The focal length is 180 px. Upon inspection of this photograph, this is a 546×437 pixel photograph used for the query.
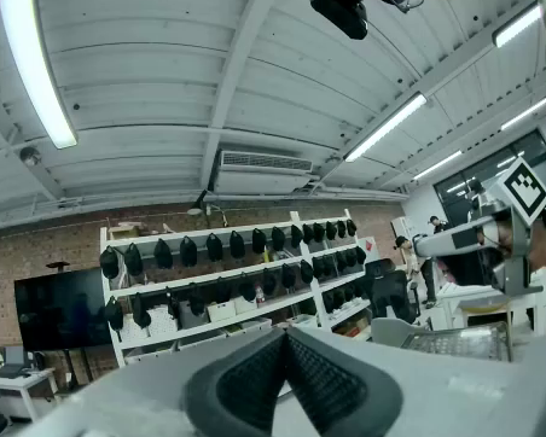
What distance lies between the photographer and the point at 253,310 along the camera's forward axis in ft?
5.16

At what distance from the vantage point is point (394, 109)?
1.77 metres

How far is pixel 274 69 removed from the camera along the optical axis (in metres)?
1.35

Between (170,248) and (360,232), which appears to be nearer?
(170,248)

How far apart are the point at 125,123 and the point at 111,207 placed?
1103 millimetres

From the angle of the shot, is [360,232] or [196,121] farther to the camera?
[360,232]

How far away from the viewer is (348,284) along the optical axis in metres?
2.13

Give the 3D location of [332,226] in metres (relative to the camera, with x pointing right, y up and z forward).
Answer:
(0.775, -0.096, 2.284)

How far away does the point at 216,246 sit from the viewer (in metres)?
1.58

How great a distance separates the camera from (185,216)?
2275mm

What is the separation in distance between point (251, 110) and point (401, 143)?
2622 millimetres

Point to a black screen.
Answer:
[63,308]

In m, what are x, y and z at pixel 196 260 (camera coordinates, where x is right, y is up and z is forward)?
(-0.684, -0.363, 1.523)

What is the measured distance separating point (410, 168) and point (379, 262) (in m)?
2.80

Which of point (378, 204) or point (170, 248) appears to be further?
point (378, 204)

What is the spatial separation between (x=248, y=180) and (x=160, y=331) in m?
1.90

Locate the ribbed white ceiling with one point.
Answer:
[167,54]

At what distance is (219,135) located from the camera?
1675 millimetres

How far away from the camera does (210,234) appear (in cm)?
165.5
